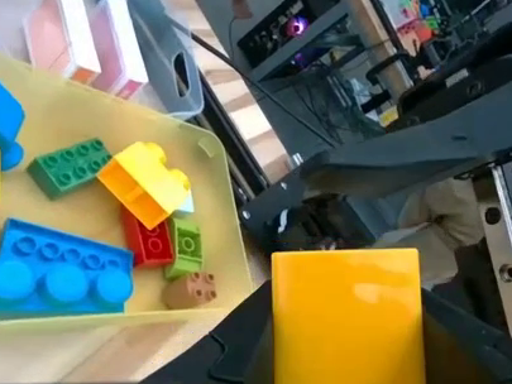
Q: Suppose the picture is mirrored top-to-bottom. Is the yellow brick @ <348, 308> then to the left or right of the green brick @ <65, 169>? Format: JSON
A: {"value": "right"}
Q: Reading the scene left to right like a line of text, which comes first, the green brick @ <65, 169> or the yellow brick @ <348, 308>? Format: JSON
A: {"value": "the green brick"}
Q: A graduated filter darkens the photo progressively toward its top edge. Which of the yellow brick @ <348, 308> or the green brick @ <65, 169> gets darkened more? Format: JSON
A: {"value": "the green brick"}
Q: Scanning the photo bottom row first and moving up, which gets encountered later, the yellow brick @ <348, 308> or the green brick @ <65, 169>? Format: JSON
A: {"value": "the green brick"}
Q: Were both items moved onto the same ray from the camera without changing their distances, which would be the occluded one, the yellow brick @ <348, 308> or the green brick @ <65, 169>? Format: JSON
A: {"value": "the green brick"}
